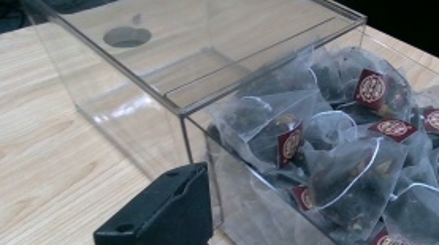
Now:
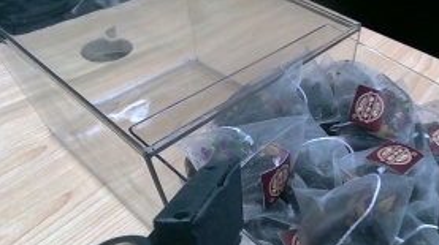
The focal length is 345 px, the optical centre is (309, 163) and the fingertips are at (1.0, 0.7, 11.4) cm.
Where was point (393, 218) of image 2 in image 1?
[389, 179]
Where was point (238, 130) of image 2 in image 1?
[259, 99]
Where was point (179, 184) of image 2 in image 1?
[206, 143]
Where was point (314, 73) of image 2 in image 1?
[323, 58]
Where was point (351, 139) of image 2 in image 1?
[354, 117]
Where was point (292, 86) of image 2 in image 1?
[304, 67]
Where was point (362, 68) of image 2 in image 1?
[366, 54]
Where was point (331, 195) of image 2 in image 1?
[336, 153]
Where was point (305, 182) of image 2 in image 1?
[314, 148]
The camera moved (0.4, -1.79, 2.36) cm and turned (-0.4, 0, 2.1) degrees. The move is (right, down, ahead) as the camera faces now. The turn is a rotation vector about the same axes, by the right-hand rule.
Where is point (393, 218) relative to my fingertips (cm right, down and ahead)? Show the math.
In image 1: (389, 179)
Lens distortion: small
Corrected for the turn = (389, 179) rotated by (0.4, 0, -2.1) degrees = (389, 174)
Disparity in y = 174 - 218 = -44 px
Pixels from centre = 174 - 163 = 11 px
Depth = (focal length * move down - pixels from centre * move ahead) / disparity = (345 * (-1.79) - 11 * 2.36) / (-44) = (-617.55 - 25.96) / (-44) = -643.51 / (-44) = 14.6 cm
Right of the camera = (x - centre x) * depth / focal length = (393 - 309) * 14.6 / 345 = 3.6 cm
Down from the camera = (y - centre y) * depth / focal length = (218 - 163) * 14.6 / 345 = 2.3 cm
Offset = (right, down, depth) - fingertips = (3.6, 2.3, 14.6) - (1.0, 0.7, 11.4) = (2.6, 1.6, 3.2) cm
Between the fingers? no
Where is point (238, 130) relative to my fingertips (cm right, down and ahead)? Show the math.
In image 1: (259, 99)
Lens distortion: small
Corrected for the turn = (259, 99) rotated by (0.4, 0, -2.1) degrees = (257, 98)
Disparity in y = 98 - 130 = -32 px
Pixels from centre = 98 - 163 = -65 px
Depth = (focal length * move down - pixels from centre * move ahead) / disparity = (345 * (-1.79) - (-65) * 2.36) / (-32) = (-617.55 - (-153.4)) / (-32) = -464.15 / (-32) = 14.5 cm
Right of the camera = (x - centre x) * depth / focal length = (238 - 309) * 14.5 / 345 = -3.0 cm
Down from the camera = (y - centre y) * depth / focal length = (130 - 163) * 14.5 / 345 = -1.4 cm
Offset = (right, down, depth) - fingertips = (-3.0, -1.4, 14.5) - (1.0, 0.7, 11.4) = (-4.0, -2.1, 3.1) cm
Between the fingers? no
